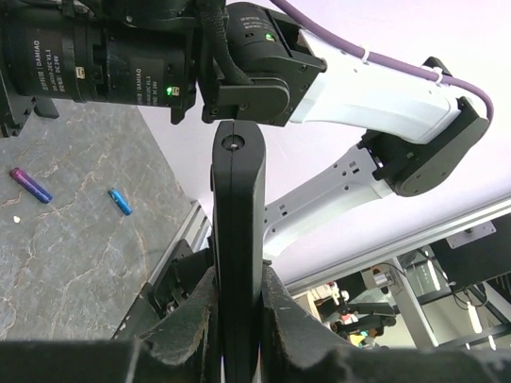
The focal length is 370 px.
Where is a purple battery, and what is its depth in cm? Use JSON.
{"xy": [18, 174], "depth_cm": 34.4}
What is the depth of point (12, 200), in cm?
33.4
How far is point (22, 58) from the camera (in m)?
0.212
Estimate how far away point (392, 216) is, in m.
0.864
